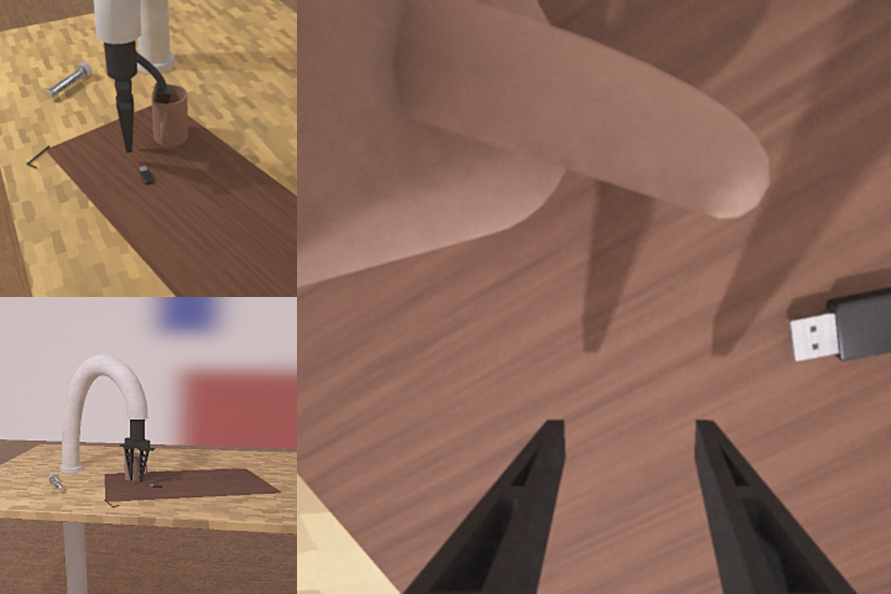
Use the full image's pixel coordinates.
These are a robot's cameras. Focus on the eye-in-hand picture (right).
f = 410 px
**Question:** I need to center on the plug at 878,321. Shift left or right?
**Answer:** I'd say right.

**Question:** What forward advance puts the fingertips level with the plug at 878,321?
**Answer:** 1.3 centimetres more.

